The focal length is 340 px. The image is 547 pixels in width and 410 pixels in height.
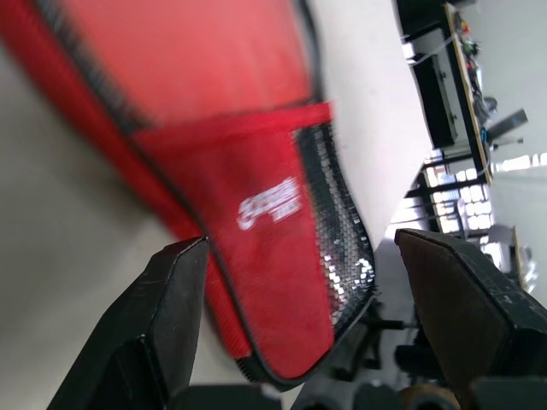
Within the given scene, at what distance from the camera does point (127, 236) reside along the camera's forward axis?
0.388ft

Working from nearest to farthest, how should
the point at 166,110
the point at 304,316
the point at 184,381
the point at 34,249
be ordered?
1. the point at 184,381
2. the point at 34,249
3. the point at 166,110
4. the point at 304,316

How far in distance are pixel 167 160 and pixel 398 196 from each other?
344mm

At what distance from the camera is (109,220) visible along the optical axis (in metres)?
0.114

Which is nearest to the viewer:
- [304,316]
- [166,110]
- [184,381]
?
[184,381]

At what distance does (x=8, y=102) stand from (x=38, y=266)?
0.048 metres

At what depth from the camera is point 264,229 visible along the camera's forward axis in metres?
0.152

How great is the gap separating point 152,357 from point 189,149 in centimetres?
8.4

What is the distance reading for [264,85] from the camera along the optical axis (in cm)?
18.1

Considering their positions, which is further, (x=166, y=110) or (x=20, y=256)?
(x=166, y=110)

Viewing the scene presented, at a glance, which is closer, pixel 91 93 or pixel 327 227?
pixel 91 93

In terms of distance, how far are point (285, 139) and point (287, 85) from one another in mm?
44

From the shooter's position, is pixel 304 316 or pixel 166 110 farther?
pixel 304 316

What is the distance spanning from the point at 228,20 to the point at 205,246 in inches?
4.71

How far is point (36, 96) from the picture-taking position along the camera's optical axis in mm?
102

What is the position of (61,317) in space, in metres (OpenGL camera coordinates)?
(-0.063, -0.033, -0.100)

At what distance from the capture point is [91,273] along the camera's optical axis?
107mm

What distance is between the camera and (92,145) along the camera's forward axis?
11.2 centimetres

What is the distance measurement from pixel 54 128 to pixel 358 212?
7.38 inches

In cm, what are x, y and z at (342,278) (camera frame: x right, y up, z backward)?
(4.2, -4.4, -20.7)

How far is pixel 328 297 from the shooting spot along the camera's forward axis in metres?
0.187

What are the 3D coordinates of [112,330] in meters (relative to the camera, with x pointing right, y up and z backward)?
(-0.029, -0.022, -0.060)

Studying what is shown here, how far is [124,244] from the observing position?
0.117 metres
